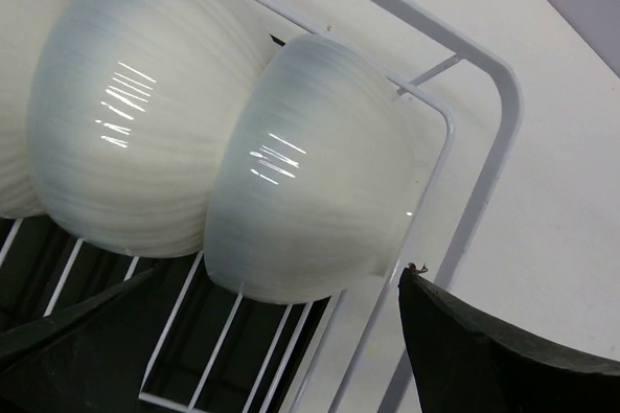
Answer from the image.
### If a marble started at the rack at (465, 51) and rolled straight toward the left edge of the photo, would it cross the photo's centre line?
yes

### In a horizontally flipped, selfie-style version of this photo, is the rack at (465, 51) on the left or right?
left

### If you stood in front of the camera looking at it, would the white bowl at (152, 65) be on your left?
no

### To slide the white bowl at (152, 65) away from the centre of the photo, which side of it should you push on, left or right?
right

